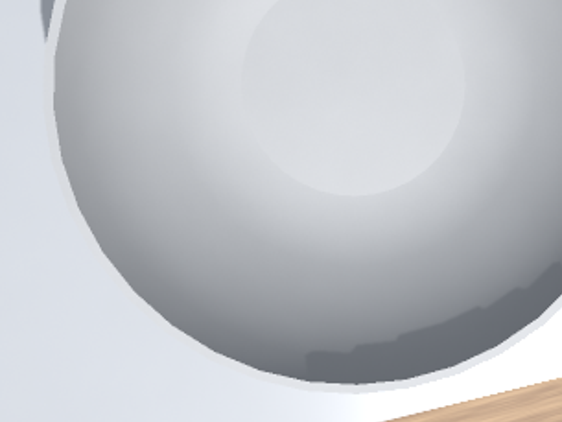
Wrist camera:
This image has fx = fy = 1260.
Between pixel column 251, row 192 and the bowl at column 349, row 89, how far is it? I'd say 47 mm.
Check whether the distance from the camera to the bowl at column 349, row 89 exceeds 200 mm. Yes or no? Yes
Is pixel column 444, row 284 less than 1000 mm away from where the picture was taken? Yes or no? Yes
Find the distance between pixel column 435, row 367 and the camera. Estimated at 381 mm.
What's the as-the-crow-flies distance from pixel column 435, row 367 to pixel column 113, row 264? Estimated: 102 mm.
Give me the depth of pixel column 251, row 192. I'd estimate 420 mm.
